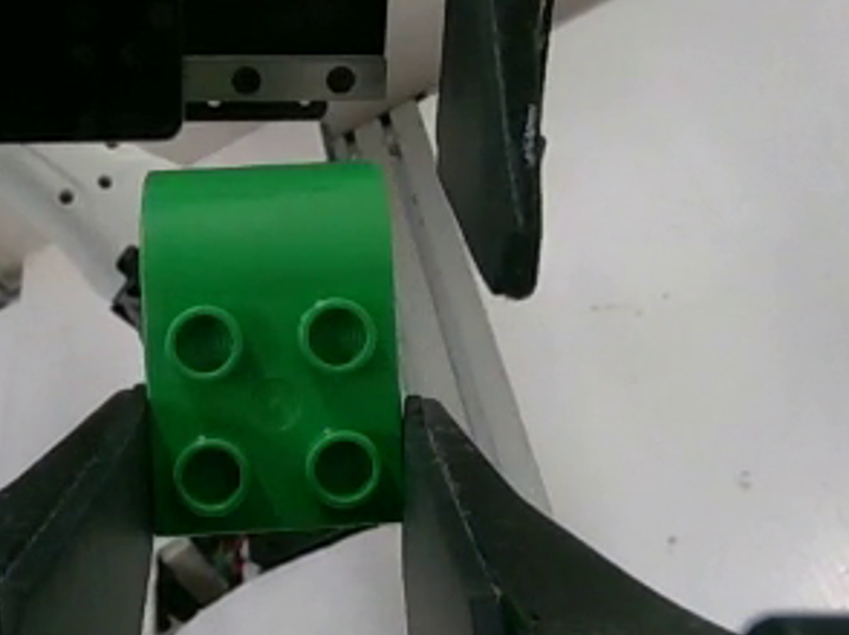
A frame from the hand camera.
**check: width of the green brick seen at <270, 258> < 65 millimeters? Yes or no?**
yes

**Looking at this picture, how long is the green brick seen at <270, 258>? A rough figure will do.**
approximately 46 millimeters

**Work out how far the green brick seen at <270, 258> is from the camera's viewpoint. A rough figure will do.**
approximately 142 millimeters

